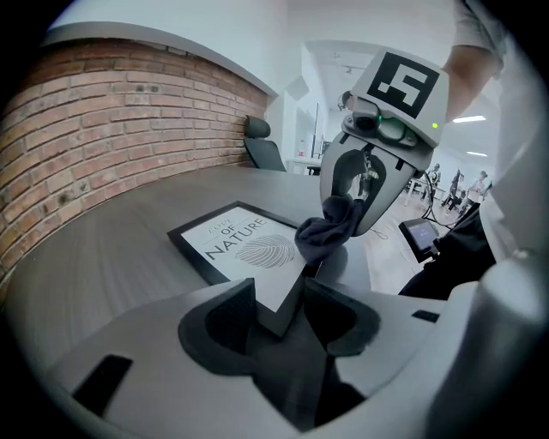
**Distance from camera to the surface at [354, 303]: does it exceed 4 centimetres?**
yes

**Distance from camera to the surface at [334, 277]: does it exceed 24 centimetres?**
no

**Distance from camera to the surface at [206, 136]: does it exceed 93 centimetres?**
no

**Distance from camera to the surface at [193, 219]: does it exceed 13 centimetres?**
yes

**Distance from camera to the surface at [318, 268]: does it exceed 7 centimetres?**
yes

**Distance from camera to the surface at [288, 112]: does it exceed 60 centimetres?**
yes

